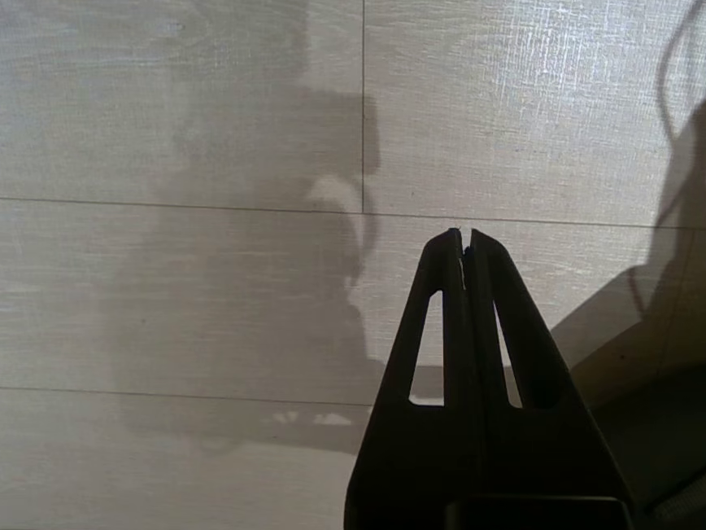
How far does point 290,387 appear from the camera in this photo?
1.732ft

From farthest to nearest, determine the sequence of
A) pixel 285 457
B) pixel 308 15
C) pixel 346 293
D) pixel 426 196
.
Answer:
1. pixel 285 457
2. pixel 346 293
3. pixel 426 196
4. pixel 308 15

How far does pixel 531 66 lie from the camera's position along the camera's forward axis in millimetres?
388

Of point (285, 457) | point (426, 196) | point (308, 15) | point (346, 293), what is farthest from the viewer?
point (285, 457)

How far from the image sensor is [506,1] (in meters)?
0.374

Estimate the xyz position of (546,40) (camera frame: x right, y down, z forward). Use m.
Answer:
(0.143, -0.167, 0.380)

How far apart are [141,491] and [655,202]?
59.9 cm

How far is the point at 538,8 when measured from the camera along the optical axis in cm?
37.3

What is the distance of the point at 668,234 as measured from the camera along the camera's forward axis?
16.56 inches

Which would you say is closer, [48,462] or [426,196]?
[426,196]

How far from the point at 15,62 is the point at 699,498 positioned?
56.5 centimetres

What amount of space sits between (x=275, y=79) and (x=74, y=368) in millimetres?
351

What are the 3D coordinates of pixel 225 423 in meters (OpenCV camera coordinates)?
(-0.128, 0.162, 0.556)

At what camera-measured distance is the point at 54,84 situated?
1.463 ft

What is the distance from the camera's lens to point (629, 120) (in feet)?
1.285

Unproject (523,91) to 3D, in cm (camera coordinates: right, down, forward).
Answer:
(13.1, -13.3, 39.5)

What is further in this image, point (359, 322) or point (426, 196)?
point (359, 322)

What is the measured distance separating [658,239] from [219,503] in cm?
52.6

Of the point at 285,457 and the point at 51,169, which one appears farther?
the point at 285,457

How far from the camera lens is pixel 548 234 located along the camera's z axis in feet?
1.428

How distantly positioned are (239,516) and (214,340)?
0.736 ft

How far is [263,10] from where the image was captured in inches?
15.82

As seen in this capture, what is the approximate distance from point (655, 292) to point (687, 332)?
0.055m
